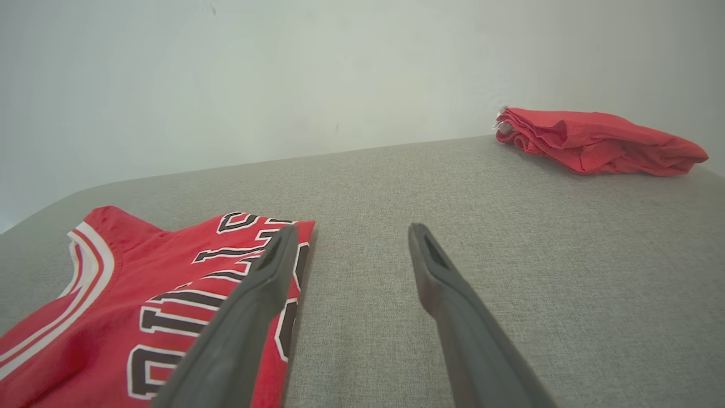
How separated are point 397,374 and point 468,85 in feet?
1.851

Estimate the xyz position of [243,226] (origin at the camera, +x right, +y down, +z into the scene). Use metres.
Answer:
(-0.097, 0.002, 0.226)

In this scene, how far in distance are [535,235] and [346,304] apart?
0.533 ft

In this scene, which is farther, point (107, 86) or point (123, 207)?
point (107, 86)

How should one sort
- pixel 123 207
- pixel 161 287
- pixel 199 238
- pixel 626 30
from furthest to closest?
pixel 626 30 > pixel 123 207 > pixel 199 238 > pixel 161 287

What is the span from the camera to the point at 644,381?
0.137 meters

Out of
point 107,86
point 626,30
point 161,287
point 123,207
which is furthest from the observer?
point 107,86

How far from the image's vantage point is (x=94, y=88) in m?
0.600

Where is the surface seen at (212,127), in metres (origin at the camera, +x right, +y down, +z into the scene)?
(-0.343, -0.221, 0.632)

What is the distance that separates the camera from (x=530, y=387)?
0.176ft

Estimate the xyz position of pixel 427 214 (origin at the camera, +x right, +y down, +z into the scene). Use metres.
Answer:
(0.062, -0.009, 0.265)

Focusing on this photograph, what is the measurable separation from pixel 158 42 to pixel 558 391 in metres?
0.798

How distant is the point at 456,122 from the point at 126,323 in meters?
0.611

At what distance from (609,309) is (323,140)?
0.576m

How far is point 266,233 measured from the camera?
0.727 ft

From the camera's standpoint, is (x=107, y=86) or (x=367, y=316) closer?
(x=367, y=316)

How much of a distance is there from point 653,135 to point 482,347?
321 millimetres

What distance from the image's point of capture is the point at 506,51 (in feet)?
1.685

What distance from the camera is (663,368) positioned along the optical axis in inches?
5.51

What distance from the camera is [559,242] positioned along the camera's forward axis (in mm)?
217

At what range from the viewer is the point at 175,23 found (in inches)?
20.79

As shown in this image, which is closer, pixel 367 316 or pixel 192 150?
pixel 367 316

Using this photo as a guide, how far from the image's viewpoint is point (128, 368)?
141 mm
